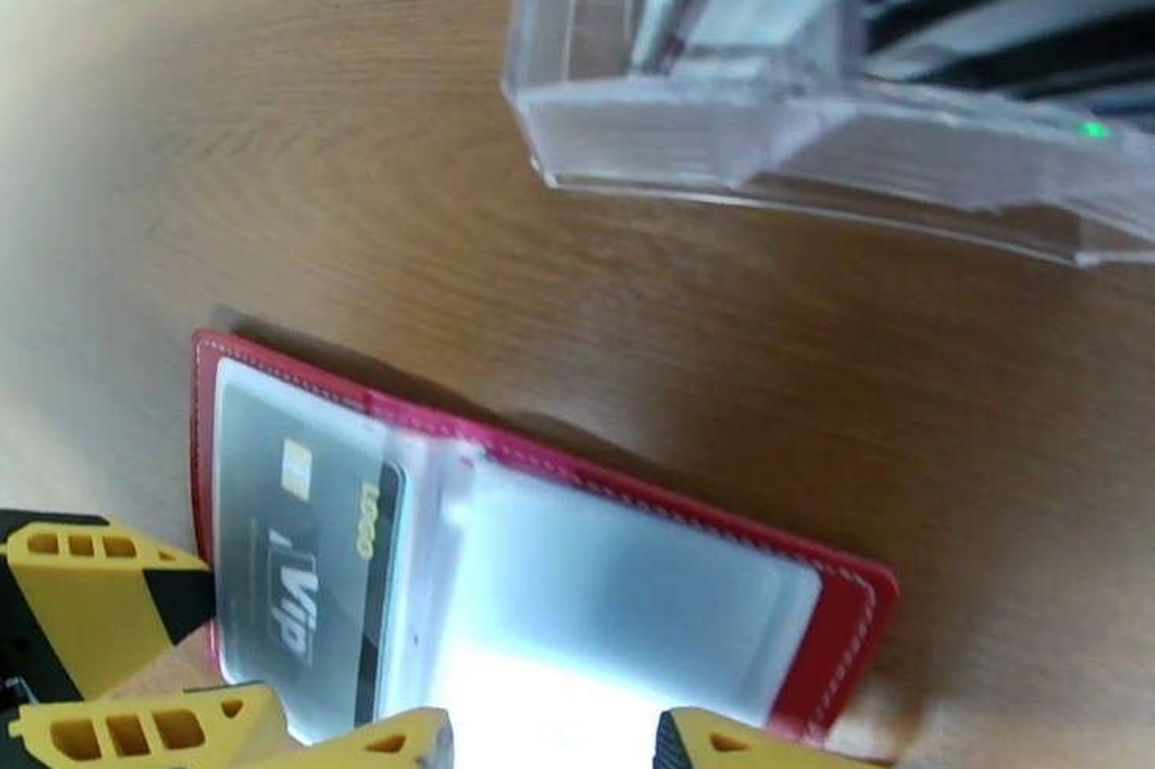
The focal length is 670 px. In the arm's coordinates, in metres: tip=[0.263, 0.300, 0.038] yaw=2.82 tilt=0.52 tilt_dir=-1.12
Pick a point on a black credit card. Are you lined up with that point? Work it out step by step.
Black credit card: pixel (308, 493)
Where the gripper would land: (640, 650)
Offset right in the image ≈ -0.067 m
Offset up in the image ≈ 0.024 m
Image right, in the arm's axes = (cos(yaw), sin(yaw)) = (cos(2.82), sin(2.82)) = (-0.949, 0.316)
Image up, in the arm's axes = (-sin(yaw), cos(yaw)) = (-0.316, -0.949)
Move = offset right · image right + offset up · image up = -0.067 · (-0.949, 0.316) + 0.024 · (-0.316, -0.949) = (0.056, -0.044) m
New position = tip + move = (0.263, 0.300) + (0.056, -0.044) = (0.319, 0.256) m
Length of the move = √(0.056² + (-0.044)²) = 0.071 m
Lined up (within 0.02 m)? 0.071 ≥ 0.02, so no
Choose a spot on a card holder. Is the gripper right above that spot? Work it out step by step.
Card holder: pixel (408, 557)
Where the gripper would land: (640, 650)
Offset right in the image ≈ -0.044 m
Offset up in the image ≈ 0.014 m
Image right, in the arm's axes = (cos(yaw), sin(yaw)) = (cos(2.82), sin(2.82)) = (-0.949, 0.316)
Image up, in the arm's axes = (-sin(yaw), cos(yaw)) = (-0.316, -0.949)
Move = offset right · image right + offset up · image up = -0.044 · (-0.949, 0.316) + 0.014 · (-0.316, -0.949) = (0.037, -0.027) m
New position = tip + move = (0.263, 0.300) + (0.037, -0.027) = (0.300, 0.273) m
Length of the move = √(0.037² + (-0.027)²) = 0.046 m
Lined up (within 0.02 m)? 0.046 ≥ 0.02, so no
